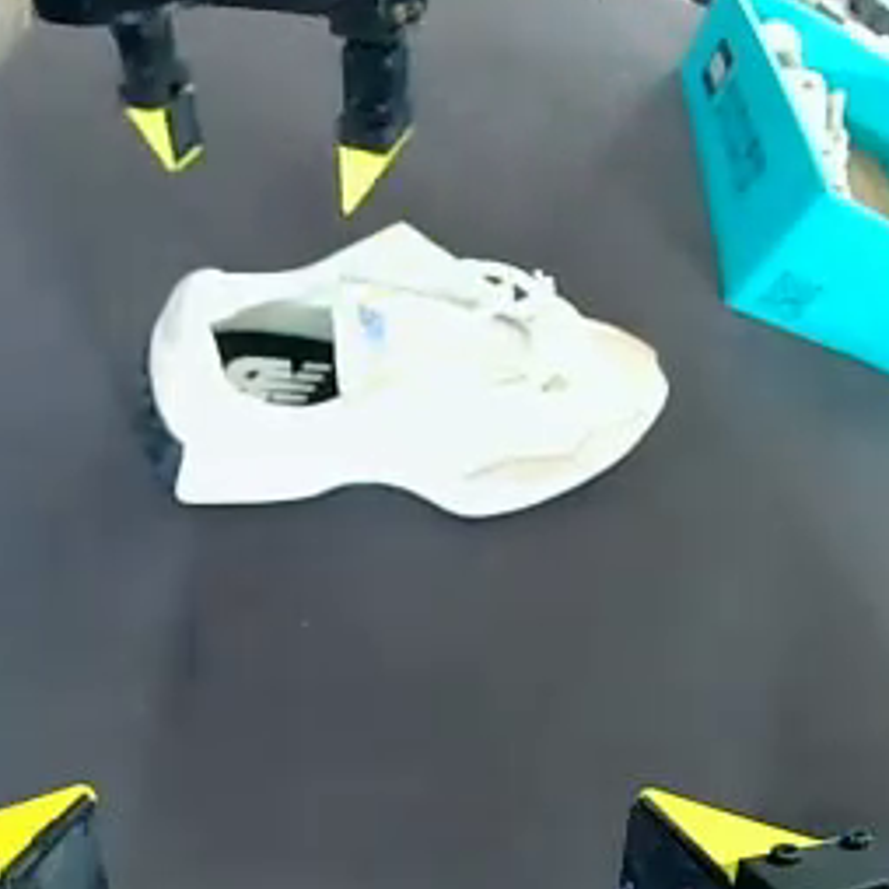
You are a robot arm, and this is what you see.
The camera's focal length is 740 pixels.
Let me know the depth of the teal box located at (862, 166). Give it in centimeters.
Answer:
62.0 cm
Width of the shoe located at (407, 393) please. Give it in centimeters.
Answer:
13.5 cm
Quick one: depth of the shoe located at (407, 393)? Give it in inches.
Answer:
12.5 in
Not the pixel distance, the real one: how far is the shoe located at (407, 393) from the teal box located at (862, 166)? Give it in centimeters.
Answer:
71.8 cm
